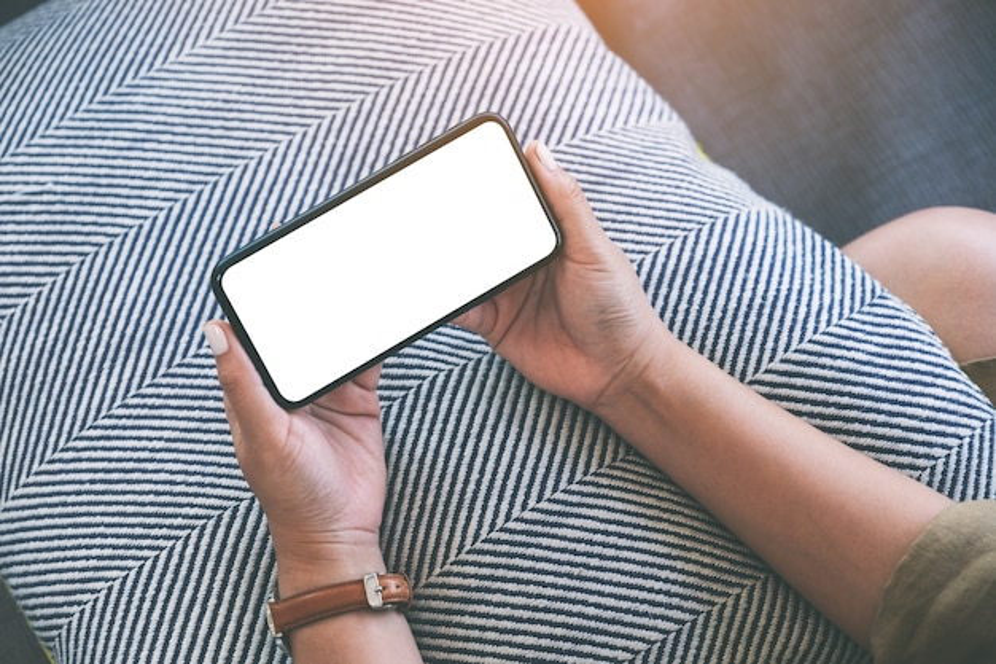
**To pick up the black smartphone at column 387, row 261, how wide is it across?**
68mm

**How far does the wristwatch at column 336, row 602 extend at its longest?**
61mm

**What's the end-to-end length of the black smartphone at column 387, row 261?**
141mm

**For this image, determine the depth of the wristwatch at column 336, row 602.**
473mm

**How far from the black smartphone at column 387, row 261 is the wristwatch at column 336, row 602?**
144mm

**What's the depth of the black smartphone at column 387, row 261 in this frame?**
482mm

